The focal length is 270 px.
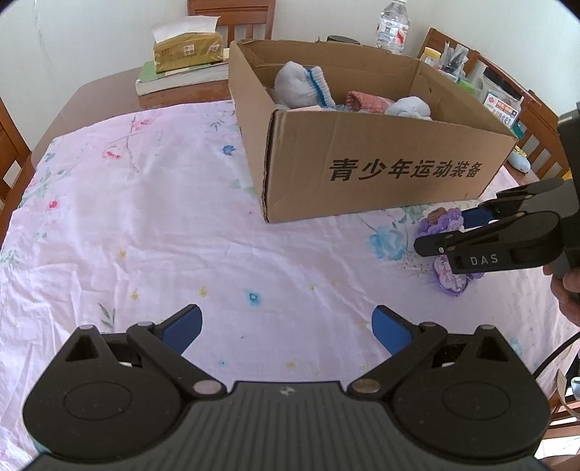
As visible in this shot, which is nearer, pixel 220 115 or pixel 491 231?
pixel 491 231

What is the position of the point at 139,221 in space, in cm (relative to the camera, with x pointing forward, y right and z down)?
(21.7, -13.3, -2.0)

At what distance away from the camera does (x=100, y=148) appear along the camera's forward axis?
271 mm

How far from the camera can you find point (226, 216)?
23.1 centimetres

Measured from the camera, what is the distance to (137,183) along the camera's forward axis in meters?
0.243

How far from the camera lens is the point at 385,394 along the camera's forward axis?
5.6 centimetres

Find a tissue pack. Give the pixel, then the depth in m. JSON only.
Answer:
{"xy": [187, 49], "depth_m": 0.368}

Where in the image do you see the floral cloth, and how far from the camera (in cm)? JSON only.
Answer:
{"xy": [145, 217], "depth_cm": 22.0}

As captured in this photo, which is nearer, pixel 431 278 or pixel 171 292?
pixel 171 292

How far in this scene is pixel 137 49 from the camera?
85.4 cm

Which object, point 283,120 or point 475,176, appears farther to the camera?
point 475,176

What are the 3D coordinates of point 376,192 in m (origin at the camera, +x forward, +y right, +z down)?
(0.230, 0.081, -0.046)

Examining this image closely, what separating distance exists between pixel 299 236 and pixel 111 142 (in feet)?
0.898

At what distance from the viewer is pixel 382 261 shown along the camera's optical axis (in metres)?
0.221

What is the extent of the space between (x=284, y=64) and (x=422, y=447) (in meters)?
0.387

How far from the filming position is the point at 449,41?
3.000 feet

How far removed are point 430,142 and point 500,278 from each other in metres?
0.168

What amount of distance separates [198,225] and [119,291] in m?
0.087

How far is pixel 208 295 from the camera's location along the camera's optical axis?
0.189 meters
